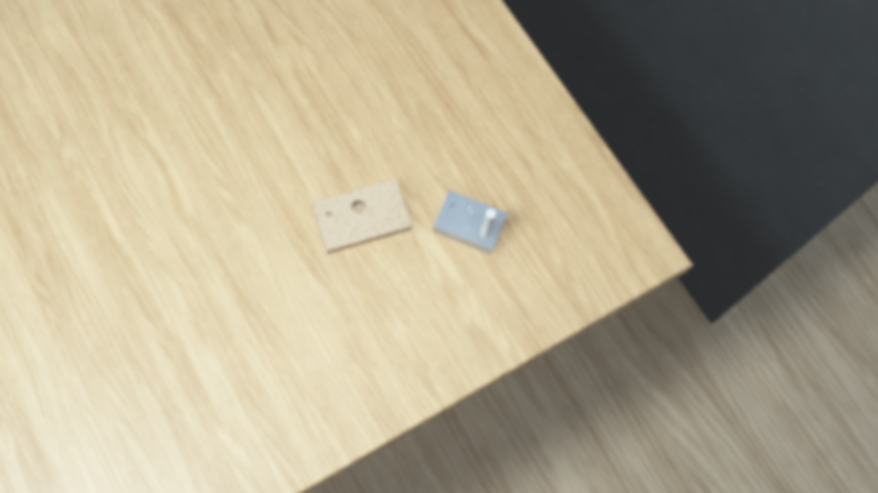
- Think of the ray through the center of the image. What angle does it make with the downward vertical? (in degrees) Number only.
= 19
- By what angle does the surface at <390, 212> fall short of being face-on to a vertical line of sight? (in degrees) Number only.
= 0
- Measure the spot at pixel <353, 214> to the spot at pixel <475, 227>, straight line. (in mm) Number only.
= 137
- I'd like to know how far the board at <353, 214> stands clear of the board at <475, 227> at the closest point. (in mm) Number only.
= 23
